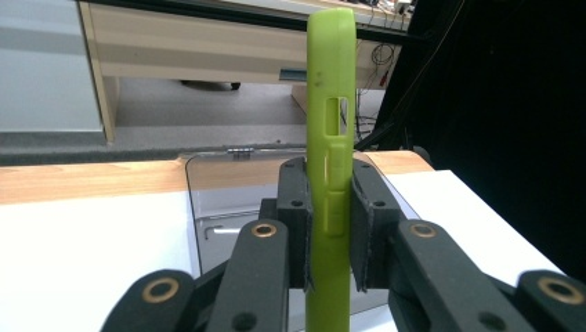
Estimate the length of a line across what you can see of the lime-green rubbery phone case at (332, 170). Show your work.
Real size ≈ 1.4 cm
Edges: (308, 170), (352, 170)
Size in the image = 352 − 308 = 44 px
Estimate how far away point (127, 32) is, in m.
1.153
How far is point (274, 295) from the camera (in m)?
0.053
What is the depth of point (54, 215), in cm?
33.9
